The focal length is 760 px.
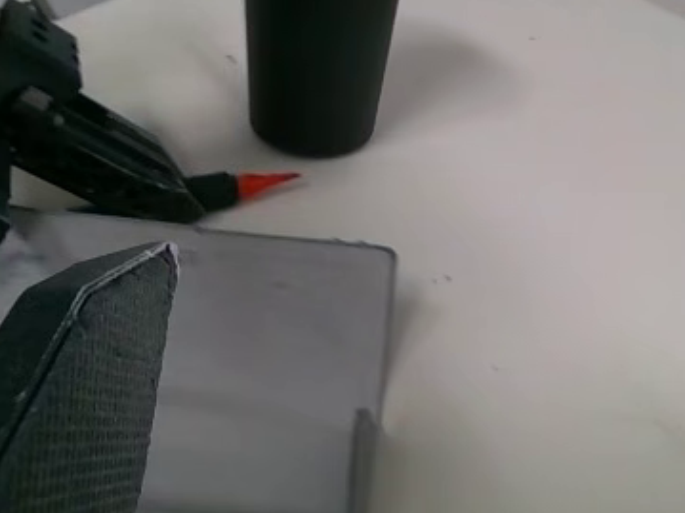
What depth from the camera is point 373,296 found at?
0.235 meters

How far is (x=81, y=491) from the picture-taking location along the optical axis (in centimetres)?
7.2

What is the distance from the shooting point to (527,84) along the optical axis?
0.399 meters

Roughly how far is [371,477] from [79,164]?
14.8cm

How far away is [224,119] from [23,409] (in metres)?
0.311

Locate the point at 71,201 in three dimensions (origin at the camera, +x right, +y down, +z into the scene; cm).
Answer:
(-10.8, -2.2, 30.5)

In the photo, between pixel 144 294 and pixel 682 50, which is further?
pixel 682 50

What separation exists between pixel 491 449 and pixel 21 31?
0.653 ft

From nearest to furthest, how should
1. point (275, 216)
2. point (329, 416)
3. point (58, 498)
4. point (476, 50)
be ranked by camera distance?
point (58, 498) < point (329, 416) < point (275, 216) < point (476, 50)

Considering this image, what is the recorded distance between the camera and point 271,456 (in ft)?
0.694

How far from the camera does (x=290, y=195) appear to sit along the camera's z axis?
317 millimetres

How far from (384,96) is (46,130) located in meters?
0.182

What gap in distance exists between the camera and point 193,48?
413mm

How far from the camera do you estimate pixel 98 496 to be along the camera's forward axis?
7.6cm

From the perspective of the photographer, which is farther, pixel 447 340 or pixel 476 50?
pixel 476 50

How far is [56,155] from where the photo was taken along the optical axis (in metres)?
0.259

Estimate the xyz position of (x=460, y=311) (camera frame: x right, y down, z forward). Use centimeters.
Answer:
(4.2, 1.9, 26.5)

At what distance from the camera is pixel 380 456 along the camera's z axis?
0.219 meters

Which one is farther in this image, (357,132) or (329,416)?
(357,132)

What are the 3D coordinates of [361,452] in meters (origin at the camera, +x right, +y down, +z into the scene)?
(0.005, 0.053, 0.206)

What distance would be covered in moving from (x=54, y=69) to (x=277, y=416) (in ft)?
0.446

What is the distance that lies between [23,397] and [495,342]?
20.8 cm

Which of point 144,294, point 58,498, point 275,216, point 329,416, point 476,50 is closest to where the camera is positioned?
point 58,498
